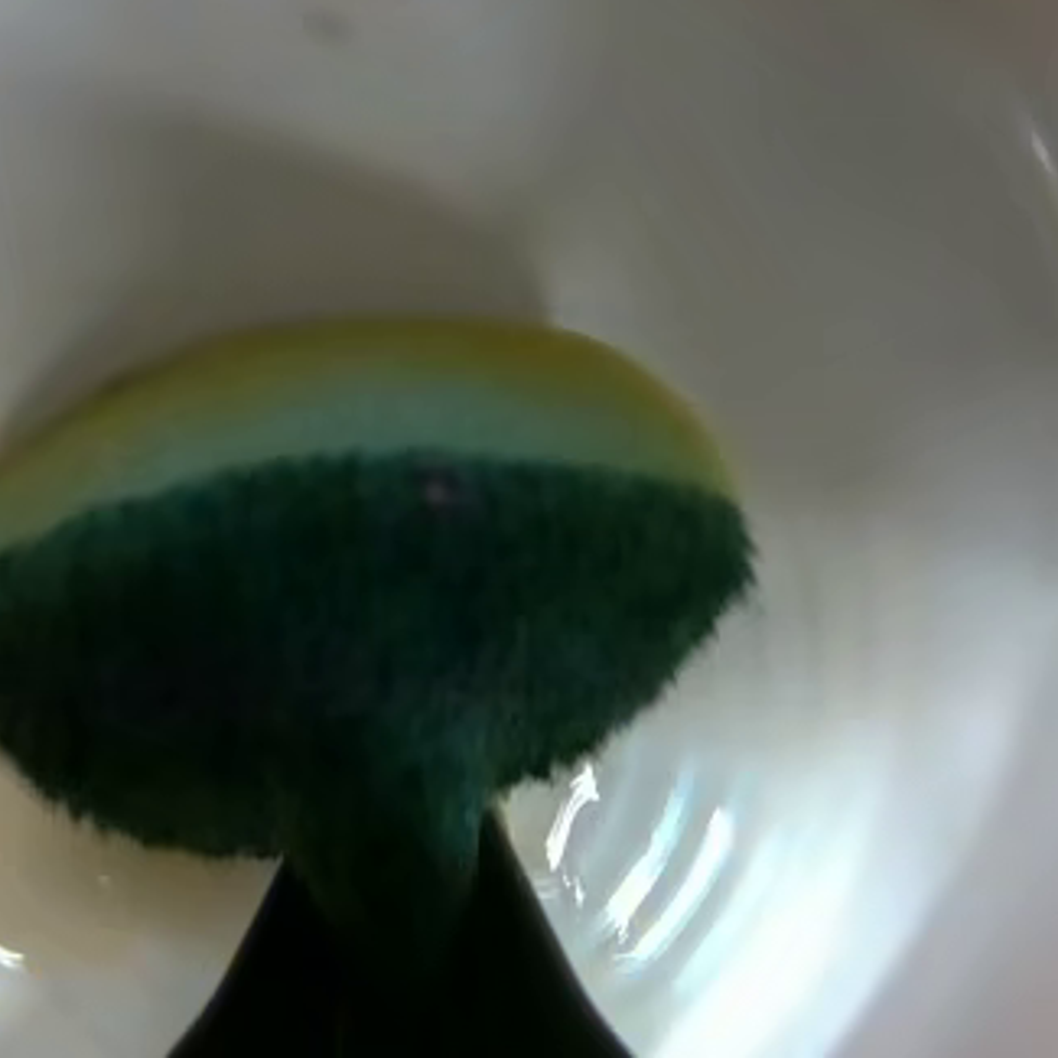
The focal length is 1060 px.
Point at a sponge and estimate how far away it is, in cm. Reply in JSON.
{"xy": [353, 564], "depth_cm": 8.0}
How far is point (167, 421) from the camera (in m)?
0.084
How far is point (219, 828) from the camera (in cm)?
8.8
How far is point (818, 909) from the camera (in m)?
0.119
